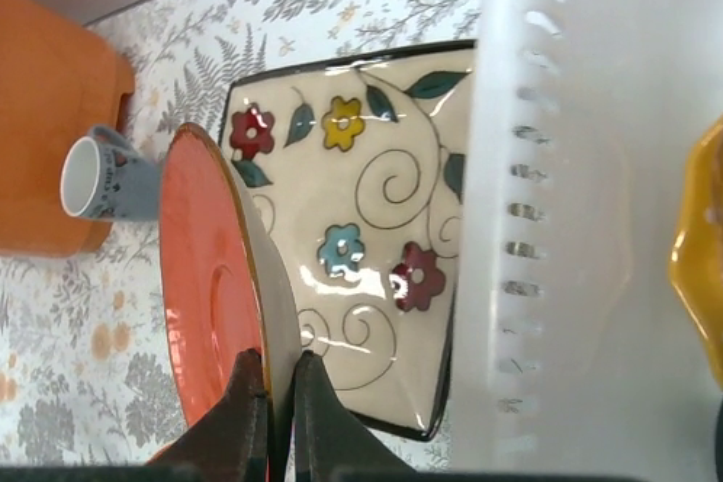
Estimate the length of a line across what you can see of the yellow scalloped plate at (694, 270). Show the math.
Physical size ≈ 10.1 cm
Opposite edges: (712, 127), (712, 370)
Size in the image = 370 - 127 = 243 px
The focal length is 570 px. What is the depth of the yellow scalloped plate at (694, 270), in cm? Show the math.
Distance from the camera = focal length · physical size / size in the image = 570 · 10.1 / 243 = 23.7 cm
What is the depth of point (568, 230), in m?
0.19
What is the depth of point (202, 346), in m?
0.20
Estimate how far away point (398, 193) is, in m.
0.33
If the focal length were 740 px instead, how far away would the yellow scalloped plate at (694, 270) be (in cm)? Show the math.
Distance from the camera = focal length · physical size / size in the image = 740 · 10.1 / 243 = 30.8 cm
